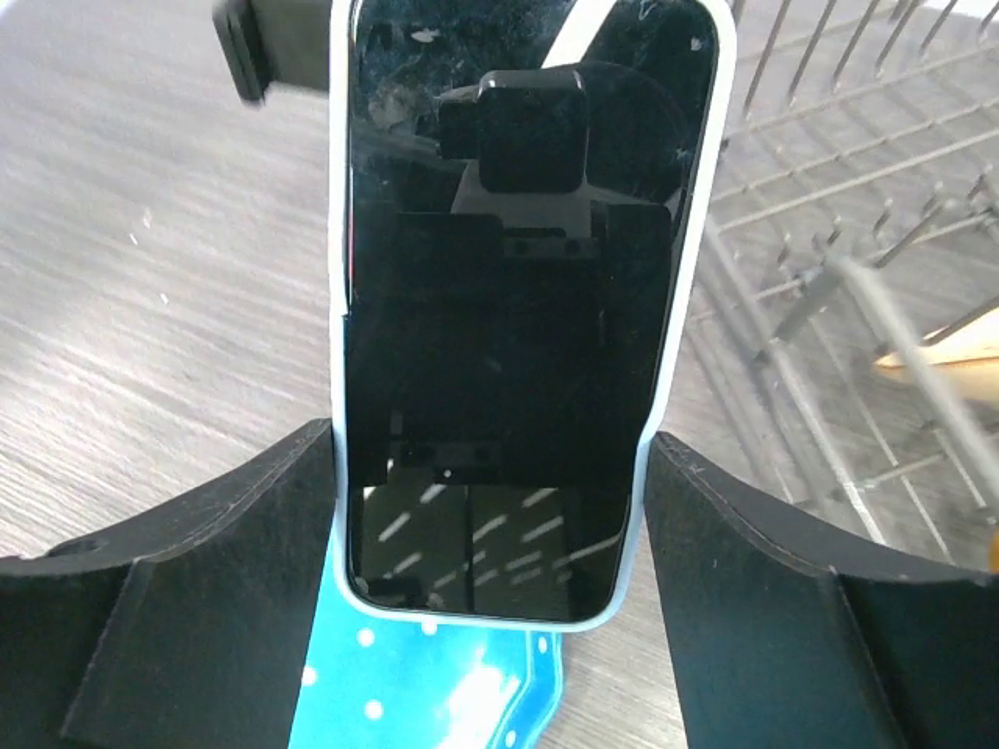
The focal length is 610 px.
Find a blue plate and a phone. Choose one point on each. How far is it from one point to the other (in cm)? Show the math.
Blue plate: at (386, 685), depth ≈ 29.4 cm
Phone: at (525, 144), depth ≈ 11.5 cm
Gap across the image ≈ 20.3 cm
Depth gap = 29.4 - 11.5 = 17.9 cm
Total distance = sqrt(gap across the image^2 + depth gap^2) = sqrt(20.3^2 + 17.9^2) = 27.1 cm
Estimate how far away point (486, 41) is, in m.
0.11
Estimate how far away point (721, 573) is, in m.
0.09
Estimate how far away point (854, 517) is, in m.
0.32
